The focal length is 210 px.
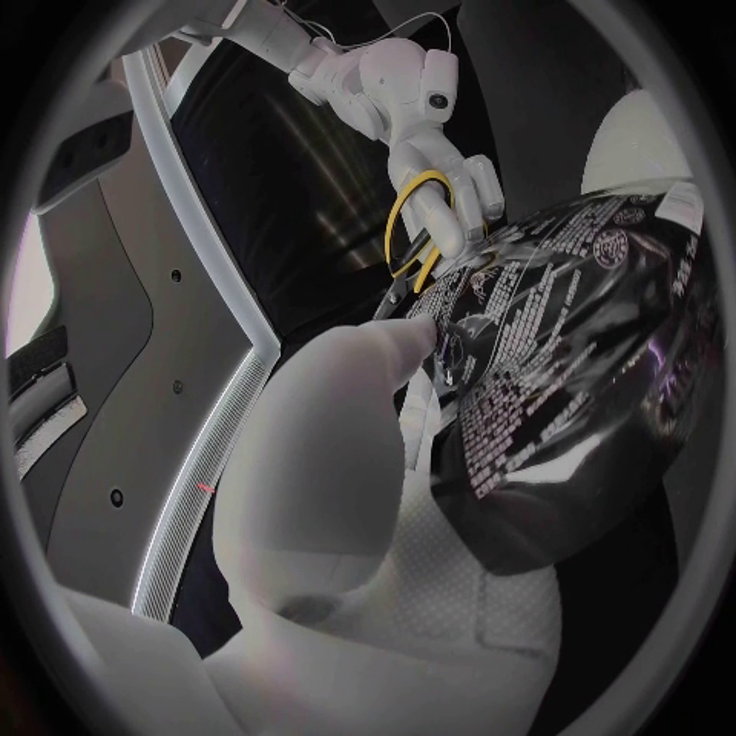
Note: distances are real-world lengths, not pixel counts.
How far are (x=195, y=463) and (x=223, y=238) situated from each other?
1192 millimetres

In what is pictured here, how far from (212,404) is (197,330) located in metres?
0.40

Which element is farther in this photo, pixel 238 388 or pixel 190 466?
pixel 238 388

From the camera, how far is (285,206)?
105.6 cm

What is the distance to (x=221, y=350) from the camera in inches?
48.02

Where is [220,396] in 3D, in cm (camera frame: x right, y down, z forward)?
(-102.6, 15.9, 119.9)

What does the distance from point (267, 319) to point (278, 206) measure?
2.209 ft

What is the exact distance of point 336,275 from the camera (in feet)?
4.23

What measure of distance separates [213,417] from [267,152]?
4.487ft

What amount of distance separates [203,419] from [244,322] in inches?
24.09

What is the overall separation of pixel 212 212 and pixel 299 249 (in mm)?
682

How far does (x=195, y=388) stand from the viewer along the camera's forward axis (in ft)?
3.43

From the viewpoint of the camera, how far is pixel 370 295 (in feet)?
4.40

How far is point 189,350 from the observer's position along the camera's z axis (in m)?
1.01

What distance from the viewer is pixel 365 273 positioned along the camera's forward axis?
4.154ft

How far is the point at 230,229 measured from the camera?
3.584ft

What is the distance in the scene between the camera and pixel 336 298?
1378 mm

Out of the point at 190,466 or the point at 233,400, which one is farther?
the point at 233,400

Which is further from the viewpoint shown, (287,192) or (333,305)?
(333,305)

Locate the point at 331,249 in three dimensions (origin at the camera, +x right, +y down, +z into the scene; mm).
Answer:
(-236, -586, 1196)

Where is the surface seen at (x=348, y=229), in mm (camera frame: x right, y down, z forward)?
(-127, -656, 1128)
